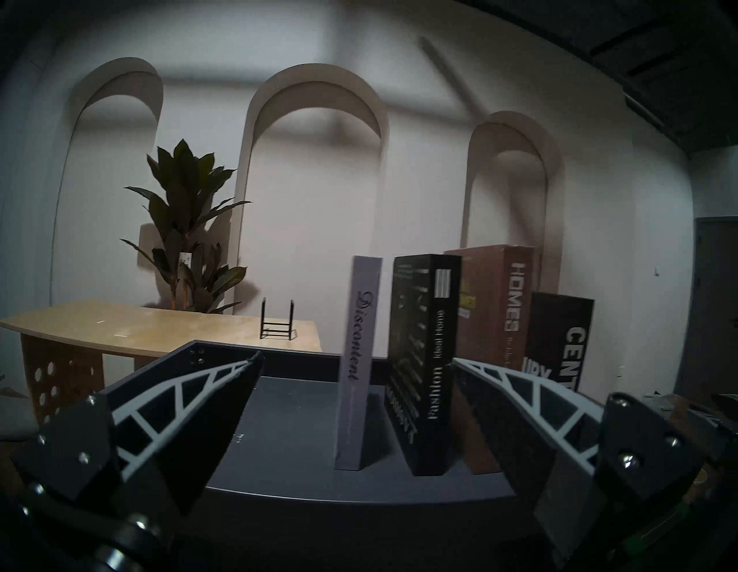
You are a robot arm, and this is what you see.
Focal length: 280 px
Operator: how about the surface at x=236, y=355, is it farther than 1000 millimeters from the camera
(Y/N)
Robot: N.
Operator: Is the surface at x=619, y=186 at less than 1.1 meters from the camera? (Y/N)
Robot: N.
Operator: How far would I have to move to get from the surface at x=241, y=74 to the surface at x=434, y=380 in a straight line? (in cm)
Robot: 182.1 centimeters.
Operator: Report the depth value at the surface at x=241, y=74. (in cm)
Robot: 137.6 centimeters.
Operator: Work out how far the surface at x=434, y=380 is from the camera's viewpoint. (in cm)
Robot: 29.2 centimeters.
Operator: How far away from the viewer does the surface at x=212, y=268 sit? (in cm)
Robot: 137.0 centimeters.
